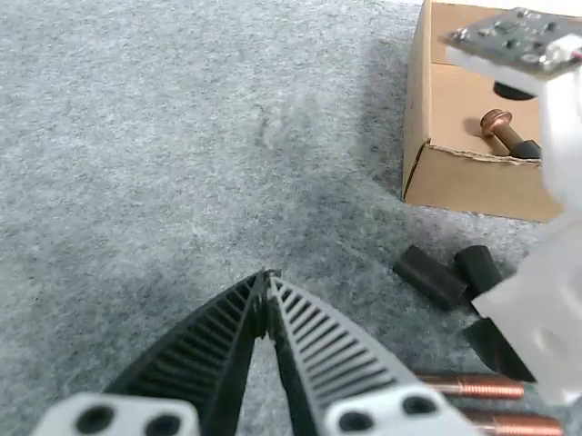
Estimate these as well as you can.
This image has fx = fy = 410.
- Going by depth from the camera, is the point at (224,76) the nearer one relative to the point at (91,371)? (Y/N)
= N
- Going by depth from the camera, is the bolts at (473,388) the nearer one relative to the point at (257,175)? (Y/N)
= Y
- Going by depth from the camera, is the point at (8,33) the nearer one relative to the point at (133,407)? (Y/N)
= N
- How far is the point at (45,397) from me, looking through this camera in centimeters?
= 18.4
